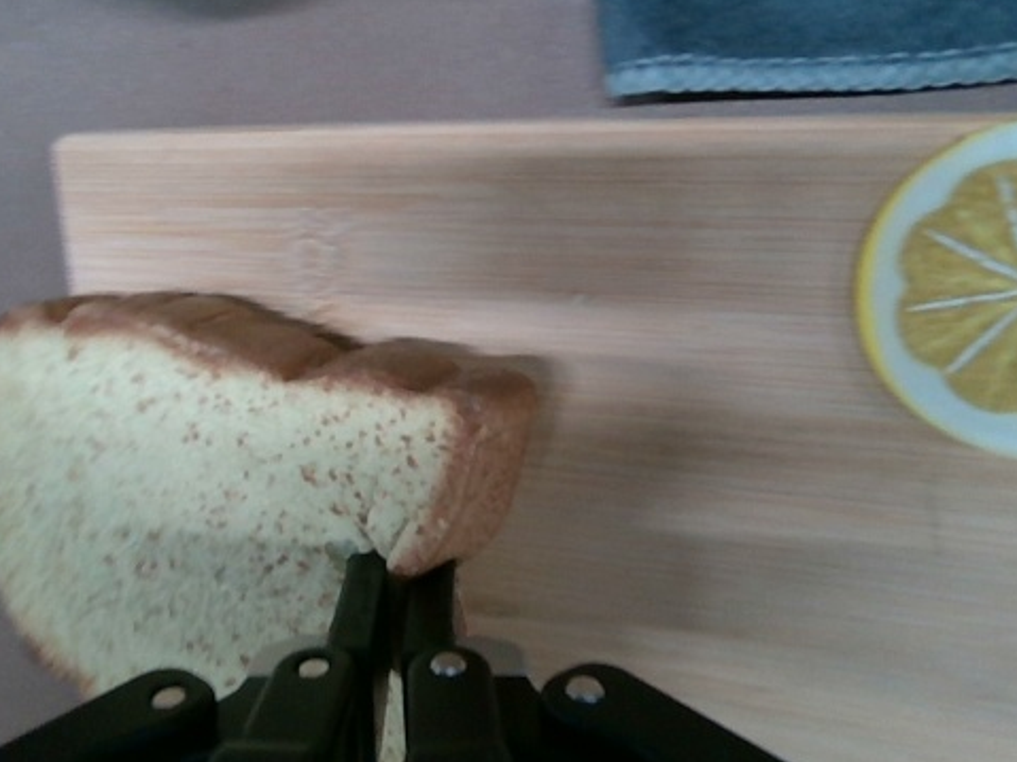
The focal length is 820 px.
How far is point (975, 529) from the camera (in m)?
0.148
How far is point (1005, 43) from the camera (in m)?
0.137
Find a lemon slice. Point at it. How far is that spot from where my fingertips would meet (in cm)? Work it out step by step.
Where the fingertips would meet: at (402, 597), depth ≈ 16.4 cm
Lemon slice: at (996, 253), depth ≈ 13.5 cm
Forward = object depth - fingertip depth = 13.5 - 16.4 = -2.9 cm
Right of the fingertips ≈ 10.1 cm
Down from the fingertips ≈ -6.7 cm
Distance = √(forward² + right² + down²) = √((-2.9)² + 10.1² + (-6.7)²) = 12.5 cm
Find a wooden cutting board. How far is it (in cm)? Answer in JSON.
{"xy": [888, 601], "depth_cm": 15.6}
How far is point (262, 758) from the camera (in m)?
0.090
